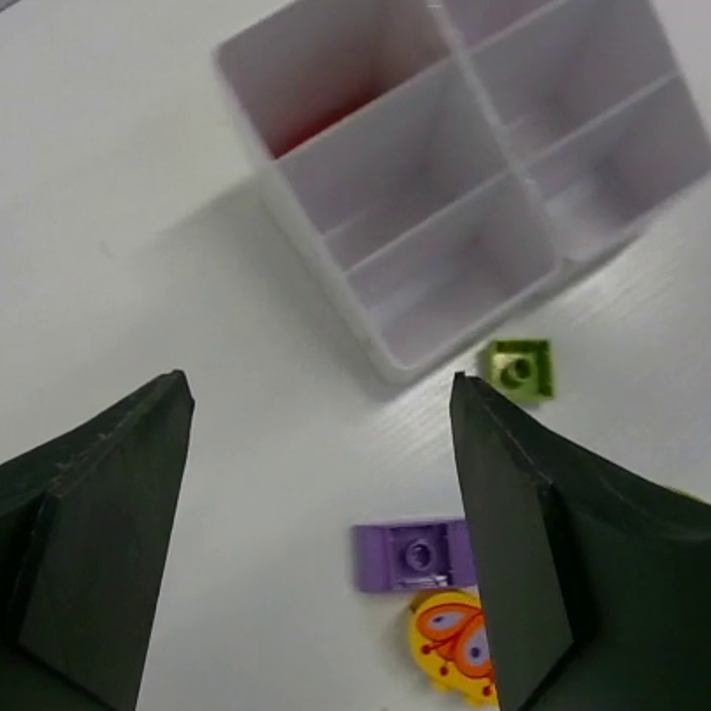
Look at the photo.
Would you disagree or agree with calling it a mistake to say the green brick located at (520, 366) is right of the gripper from the camera's view?
Answer: disagree
In a 180-degree rotated copy of this photo, is the gripper to the left of the green brick located at (520, 366)?
Answer: no
